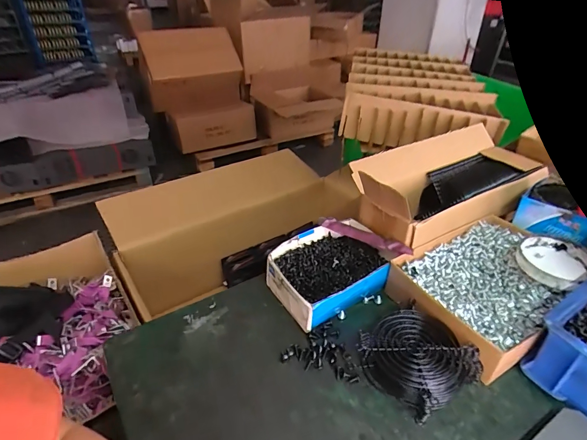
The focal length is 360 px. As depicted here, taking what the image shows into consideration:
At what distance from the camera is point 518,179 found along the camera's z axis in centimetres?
55.8

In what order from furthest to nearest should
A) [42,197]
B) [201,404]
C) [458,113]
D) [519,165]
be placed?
[42,197] → [458,113] → [519,165] → [201,404]

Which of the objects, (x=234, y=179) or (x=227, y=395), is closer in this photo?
(x=227, y=395)

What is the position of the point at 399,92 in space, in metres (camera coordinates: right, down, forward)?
(0.225, -0.272, 0.777)

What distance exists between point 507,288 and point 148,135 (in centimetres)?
188.1

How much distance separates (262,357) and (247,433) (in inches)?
3.21

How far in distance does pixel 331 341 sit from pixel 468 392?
0.151 meters

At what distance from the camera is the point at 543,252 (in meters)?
0.472

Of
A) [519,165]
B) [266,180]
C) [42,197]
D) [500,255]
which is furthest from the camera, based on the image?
[42,197]

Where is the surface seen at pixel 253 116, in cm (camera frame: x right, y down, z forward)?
(-25.5, -66.6, 234.9)

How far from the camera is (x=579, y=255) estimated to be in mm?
460

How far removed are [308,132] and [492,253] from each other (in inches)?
78.49

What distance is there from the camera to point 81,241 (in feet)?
2.328

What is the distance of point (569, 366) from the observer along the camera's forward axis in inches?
13.71

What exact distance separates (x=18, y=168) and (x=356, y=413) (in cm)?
189.1

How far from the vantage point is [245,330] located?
44.2 centimetres

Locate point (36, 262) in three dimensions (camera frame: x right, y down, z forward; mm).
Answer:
(-492, 82, 698)

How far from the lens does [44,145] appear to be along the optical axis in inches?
64.93

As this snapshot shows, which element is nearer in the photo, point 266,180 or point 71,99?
point 266,180

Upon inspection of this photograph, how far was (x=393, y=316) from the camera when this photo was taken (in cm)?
40.9

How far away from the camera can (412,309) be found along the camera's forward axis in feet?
1.390

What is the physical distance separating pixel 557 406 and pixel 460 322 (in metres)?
0.117

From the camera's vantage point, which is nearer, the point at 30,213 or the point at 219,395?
the point at 219,395
